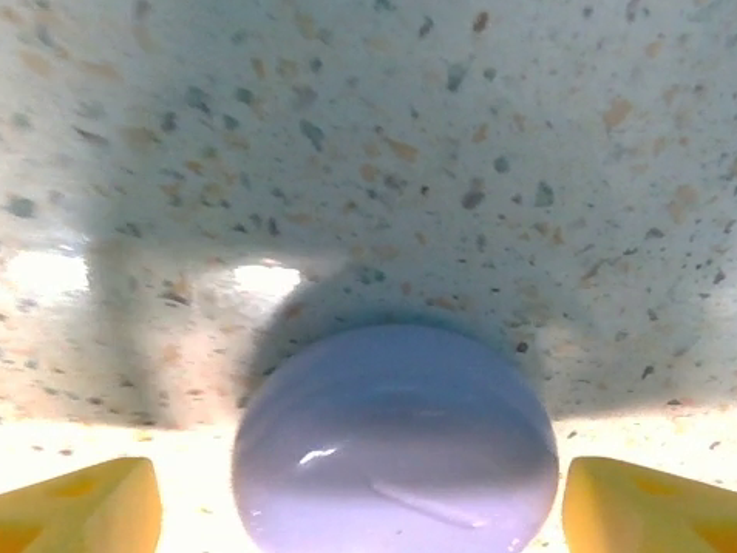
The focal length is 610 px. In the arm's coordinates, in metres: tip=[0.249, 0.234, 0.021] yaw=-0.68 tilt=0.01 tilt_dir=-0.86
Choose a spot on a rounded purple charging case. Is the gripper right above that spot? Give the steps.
Rounded purple charging case: pixel (396, 464)
Where the gripper would land: (360, 487)
Error right in the image: about 0.005 m
Error up in the image: about 0.013 m
Image right, in the arm's axes = (cos(yaw), sin(yaw)) = (cos(-0.68), sin(-0.68)) = (0.778, -0.629)
Image up, in the arm's axes = (-sin(yaw), cos(yaw)) = (0.629, 0.778)
Move = error right * image right + error up * image up = 0.005 * (0.778, -0.629) + 0.013 * (0.629, 0.778) = (0.012, 0.007) m
New position = tip + move = (0.249, 0.234) + (0.012, 0.007) = (0.261, 0.241) m
Distance to move = sqrt(0.012^2 + 0.007^2) = 0.014 m
Lined up (within 0.02 m)? 0.014 < 0.02, so yes
